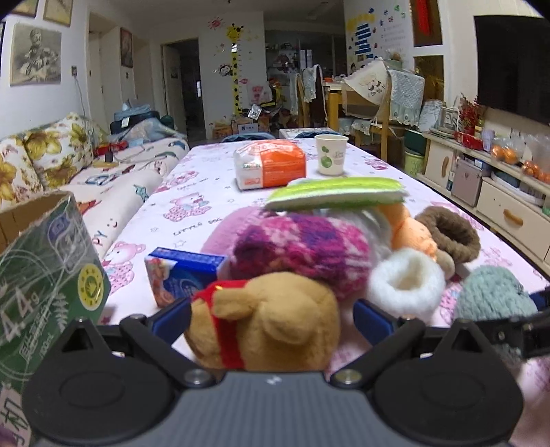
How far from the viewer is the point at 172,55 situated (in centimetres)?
309.5

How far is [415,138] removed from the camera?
1.52 meters

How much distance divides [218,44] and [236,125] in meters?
1.35

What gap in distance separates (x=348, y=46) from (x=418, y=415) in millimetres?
3421

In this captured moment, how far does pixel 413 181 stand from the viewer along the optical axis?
0.47 m

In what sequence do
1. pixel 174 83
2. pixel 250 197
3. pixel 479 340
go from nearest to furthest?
pixel 479 340 < pixel 250 197 < pixel 174 83

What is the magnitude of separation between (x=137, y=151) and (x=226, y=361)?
155.3cm

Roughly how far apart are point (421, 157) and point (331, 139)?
1.46 meters

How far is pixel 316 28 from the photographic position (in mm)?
3120

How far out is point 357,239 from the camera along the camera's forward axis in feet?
0.49

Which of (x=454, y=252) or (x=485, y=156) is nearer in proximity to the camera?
(x=454, y=252)

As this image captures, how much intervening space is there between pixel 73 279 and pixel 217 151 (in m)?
0.69

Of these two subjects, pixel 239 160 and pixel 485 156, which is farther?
pixel 485 156

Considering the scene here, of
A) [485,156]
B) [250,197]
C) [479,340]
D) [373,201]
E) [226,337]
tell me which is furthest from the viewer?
[485,156]

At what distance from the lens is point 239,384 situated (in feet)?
0.19

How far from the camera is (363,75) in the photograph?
4.780 feet

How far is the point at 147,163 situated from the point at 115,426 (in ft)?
4.11

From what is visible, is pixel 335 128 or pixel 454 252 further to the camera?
pixel 335 128

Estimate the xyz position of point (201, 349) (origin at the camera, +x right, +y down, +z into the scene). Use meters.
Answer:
(-0.039, 0.058, 0.127)

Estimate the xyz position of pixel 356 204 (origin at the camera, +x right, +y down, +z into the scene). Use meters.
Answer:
(0.060, -0.027, 0.176)

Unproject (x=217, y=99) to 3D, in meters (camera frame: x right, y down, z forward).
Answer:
(-0.822, -2.111, 3.344)

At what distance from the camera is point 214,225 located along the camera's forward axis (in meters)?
0.33

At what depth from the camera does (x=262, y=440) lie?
0.04 metres
